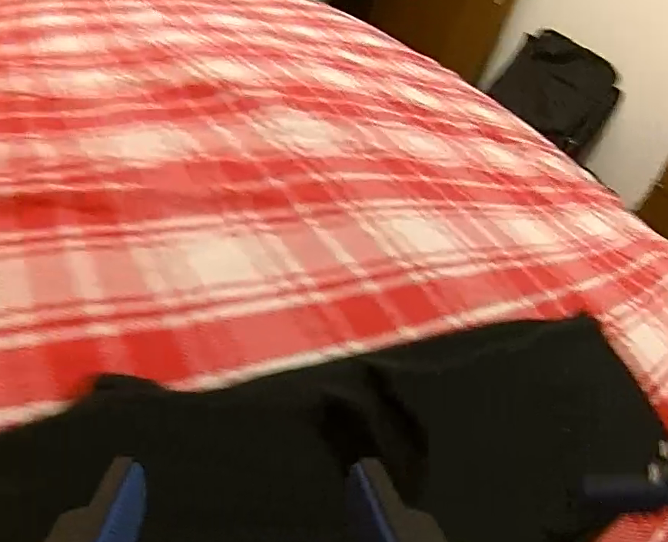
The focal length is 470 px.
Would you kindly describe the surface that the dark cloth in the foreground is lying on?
It is lying on a red and white plaid fabric surface that looks like a bed.

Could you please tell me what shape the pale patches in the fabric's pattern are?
Roughly square or rectangular

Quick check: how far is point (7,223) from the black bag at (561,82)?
roughly 2.431 m

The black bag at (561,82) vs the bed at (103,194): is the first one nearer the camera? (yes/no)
no

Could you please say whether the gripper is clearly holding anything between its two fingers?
No, nothing is clearly held

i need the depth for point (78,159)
0.314 m, roughly.

